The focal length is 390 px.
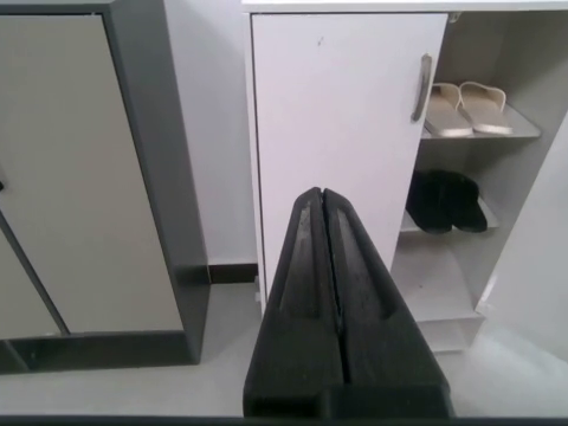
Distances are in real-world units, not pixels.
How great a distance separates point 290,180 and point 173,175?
23.8 cm

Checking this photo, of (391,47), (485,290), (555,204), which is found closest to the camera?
(391,47)

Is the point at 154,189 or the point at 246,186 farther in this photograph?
the point at 246,186

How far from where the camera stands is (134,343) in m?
0.821

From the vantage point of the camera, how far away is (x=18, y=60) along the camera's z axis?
46.4 cm

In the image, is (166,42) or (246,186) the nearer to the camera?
(166,42)

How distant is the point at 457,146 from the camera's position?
2.730ft

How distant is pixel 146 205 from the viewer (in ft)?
1.939

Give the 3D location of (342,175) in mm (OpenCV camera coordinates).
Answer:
(85, -55, 575)

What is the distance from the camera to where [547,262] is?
2.111ft

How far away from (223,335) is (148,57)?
638 millimetres

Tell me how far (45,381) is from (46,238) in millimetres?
429

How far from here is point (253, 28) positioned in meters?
0.444

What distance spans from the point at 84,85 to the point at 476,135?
1.823ft

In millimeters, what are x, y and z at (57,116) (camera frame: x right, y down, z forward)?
(-292, -124, 505)

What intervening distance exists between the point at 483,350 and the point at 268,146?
2.402 ft

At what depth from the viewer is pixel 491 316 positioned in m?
0.774

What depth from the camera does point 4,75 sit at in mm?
474

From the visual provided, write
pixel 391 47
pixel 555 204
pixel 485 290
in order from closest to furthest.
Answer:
pixel 391 47 → pixel 555 204 → pixel 485 290

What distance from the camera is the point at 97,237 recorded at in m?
0.628

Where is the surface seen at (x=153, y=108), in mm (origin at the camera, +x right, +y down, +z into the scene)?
(-197, -157, 588)

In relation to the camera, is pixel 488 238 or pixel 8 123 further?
pixel 488 238

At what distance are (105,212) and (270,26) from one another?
366 millimetres
